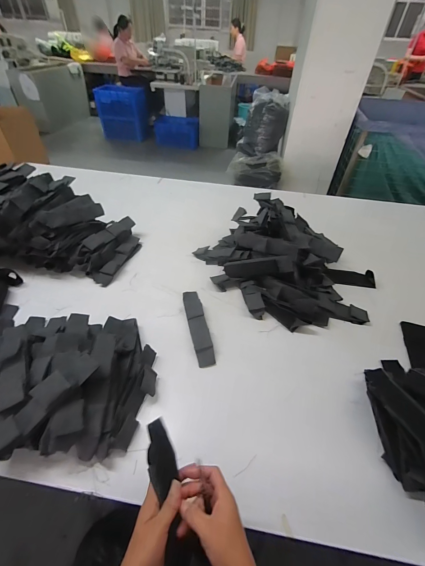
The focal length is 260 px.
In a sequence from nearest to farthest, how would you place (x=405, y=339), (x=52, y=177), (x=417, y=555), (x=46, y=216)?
1. (x=417, y=555)
2. (x=405, y=339)
3. (x=46, y=216)
4. (x=52, y=177)

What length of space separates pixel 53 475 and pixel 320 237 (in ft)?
2.874

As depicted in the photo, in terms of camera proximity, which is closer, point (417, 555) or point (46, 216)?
point (417, 555)

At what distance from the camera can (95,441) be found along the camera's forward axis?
1.576ft

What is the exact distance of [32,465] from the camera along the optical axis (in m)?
0.495

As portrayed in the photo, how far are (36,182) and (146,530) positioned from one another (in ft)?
2.854

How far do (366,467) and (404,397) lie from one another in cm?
14.7

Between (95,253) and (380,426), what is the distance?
2.803 ft

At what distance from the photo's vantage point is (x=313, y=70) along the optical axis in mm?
1966

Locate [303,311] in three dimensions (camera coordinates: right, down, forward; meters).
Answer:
(0.241, 0.075, 0.690)

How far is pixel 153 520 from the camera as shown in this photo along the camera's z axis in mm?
333

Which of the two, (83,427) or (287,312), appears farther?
(287,312)

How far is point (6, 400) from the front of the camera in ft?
1.583

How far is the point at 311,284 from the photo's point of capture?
761mm

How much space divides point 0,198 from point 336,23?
237.2cm

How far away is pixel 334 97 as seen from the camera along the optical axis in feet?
6.709

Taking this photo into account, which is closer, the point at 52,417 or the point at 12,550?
the point at 52,417

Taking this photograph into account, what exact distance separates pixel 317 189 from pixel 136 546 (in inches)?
108.03

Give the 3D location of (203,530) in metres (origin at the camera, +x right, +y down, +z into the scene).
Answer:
(-0.011, 0.297, 0.324)

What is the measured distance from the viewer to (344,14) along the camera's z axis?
170.4cm

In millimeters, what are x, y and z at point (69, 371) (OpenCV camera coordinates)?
(-263, 162, 492)

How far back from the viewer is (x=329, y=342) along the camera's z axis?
68.1cm

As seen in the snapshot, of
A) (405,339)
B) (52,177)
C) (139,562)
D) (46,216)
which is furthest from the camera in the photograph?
(52,177)
